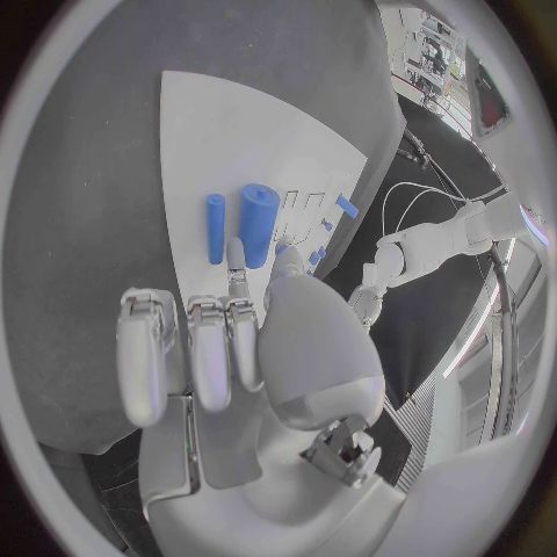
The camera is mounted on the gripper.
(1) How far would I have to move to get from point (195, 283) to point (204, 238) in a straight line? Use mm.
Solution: 44 millimeters
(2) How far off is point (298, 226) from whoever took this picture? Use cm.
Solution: 21.6 centimeters
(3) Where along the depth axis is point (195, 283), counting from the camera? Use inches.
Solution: 5.9 inches
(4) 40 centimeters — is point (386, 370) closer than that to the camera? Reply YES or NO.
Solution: NO
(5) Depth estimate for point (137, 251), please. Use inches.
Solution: 3.6 inches
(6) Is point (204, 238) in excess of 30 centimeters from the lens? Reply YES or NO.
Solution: NO
